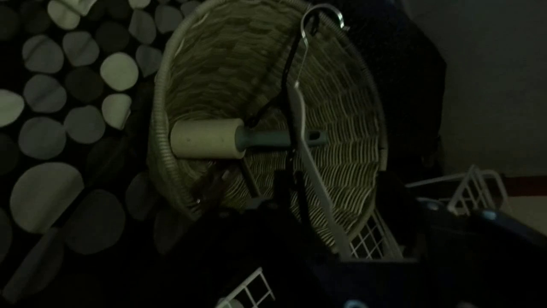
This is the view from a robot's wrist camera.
Depth of the roller at (207,137) from the viewer, in inches? Digits only.
=> 18.3
Which is nearer in depth, the point at (320,39) or the point at (453,114)?
=> point at (320,39)
Find the distance between the point at (123,72) and the camera. I need it in inches. Digits only.
=> 18.8
Measure the straight-line distance from the point at (320,39) to the roller at (207,137). I need it in inches. Digits only.
=> 8.3
checking depth order, the point at (33,261) or the point at (156,55) nearer the camera?
=> point at (33,261)
camera to the point at (242,130) distance pls
I need it in inches. Digits only.
=> 18.6
Work out how far the point at (411,25) is from the camera's viewpoint. I need it in inches. Digits only.
=> 30.8
How far is the point at (453,114) to the point at (123,72), in inches? Digits only.
=> 42.4
